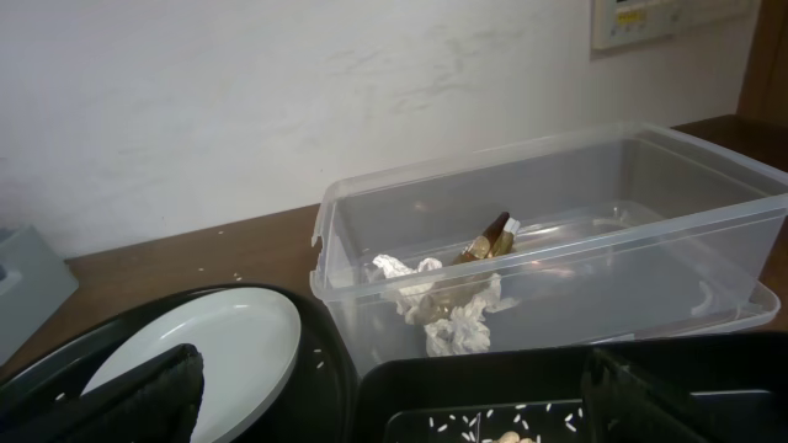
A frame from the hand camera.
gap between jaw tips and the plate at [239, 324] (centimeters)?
34.0

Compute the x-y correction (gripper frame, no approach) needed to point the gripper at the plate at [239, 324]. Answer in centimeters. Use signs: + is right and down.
(-15.1, 18.5)

